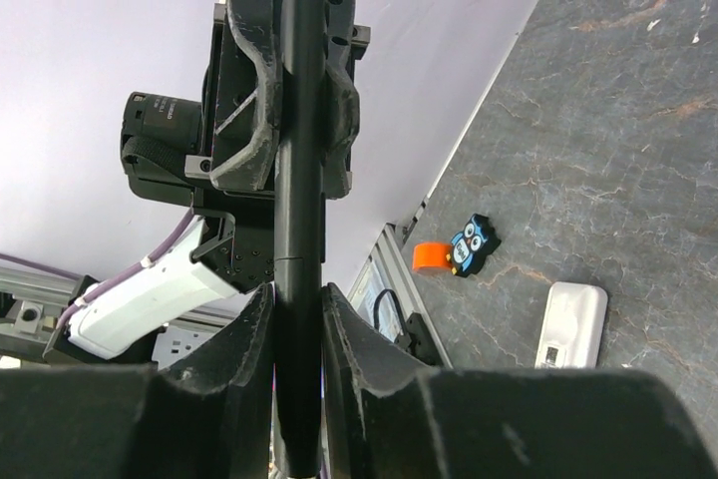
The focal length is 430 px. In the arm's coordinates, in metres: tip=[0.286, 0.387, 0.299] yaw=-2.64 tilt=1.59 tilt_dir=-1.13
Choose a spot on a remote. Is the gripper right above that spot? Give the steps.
Remote: at (299, 220)
Where the gripper would land: right of the image
Error right in the image ≈ 0.027 m, after correcting for the viewing angle (in raw pixels, the point is left of the landing spot)
Error up in the image ≈ 0.005 m
Image right, in the arm's axes = (cos(yaw), sin(yaw)) = (cos(-2.64), sin(-2.64)) = (-0.877, -0.481)
Image up, in the arm's axes = (-sin(yaw), cos(yaw)) = (0.481, -0.877)
Move = error right · image right + error up · image up = 0.027 · (-0.877, -0.481) + 0.005 · (0.481, -0.877) = (-0.021, -0.017) m
Goal = tip + move = (0.286, 0.387) + (-0.021, -0.017) = (0.265, 0.370) m
Length of the move = √((-0.021)² + (-0.017)²) = 0.027 m
Lined up (within 0.02 m)? 0.027 ≥ 0.02, so no
